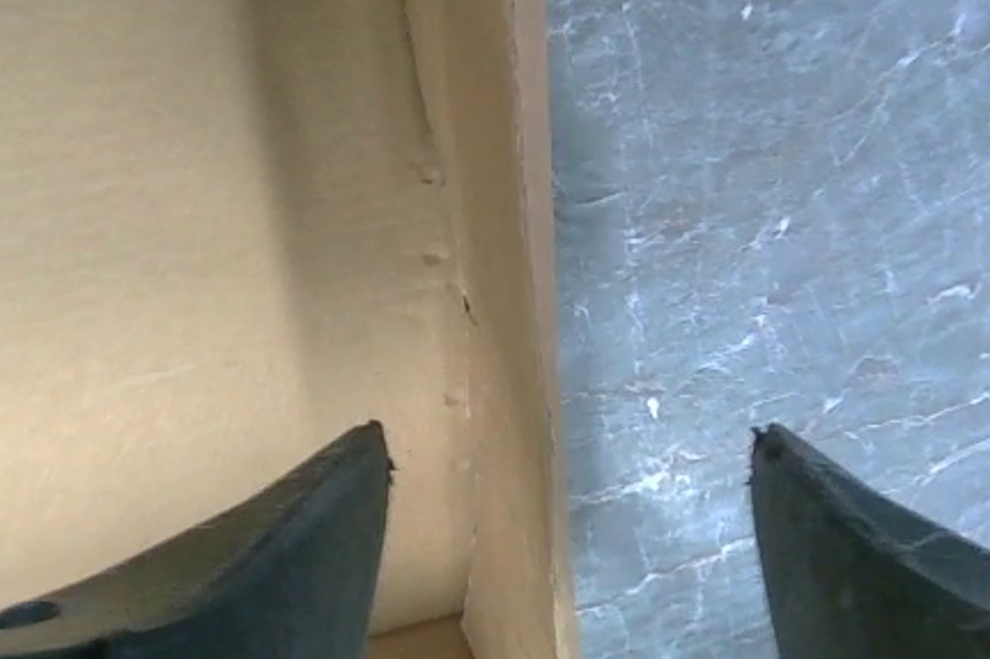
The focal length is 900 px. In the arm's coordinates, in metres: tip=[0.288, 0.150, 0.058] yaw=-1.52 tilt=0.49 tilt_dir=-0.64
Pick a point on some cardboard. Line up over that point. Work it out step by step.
Cardboard: at (198, 200)
Going straight down, the gripper lands at: (494, 318)
Error right in the image ≈ -0.052 m
Error up in the image ≈ 0.034 m
Image right, in the arm's axes = (cos(yaw), sin(yaw)) = (cos(-1.52), sin(-1.52)) = (0.051, -0.999)
Image up, in the arm's axes = (-sin(yaw), cos(yaw)) = (0.999, 0.051)
Move = error right * image right + error up * image up = -0.052 * (0.051, -0.999) + 0.034 * (0.999, 0.051) = (0.031, 0.054) m
New position = tip + move = (0.288, 0.150) + (0.031, 0.054) = (0.319, 0.204) m
Distance to move = sqrt(0.031^2 + 0.054^2) = 0.062 m
Already lined up (within 0.02 m)? 0.062 >= 0.02, so no
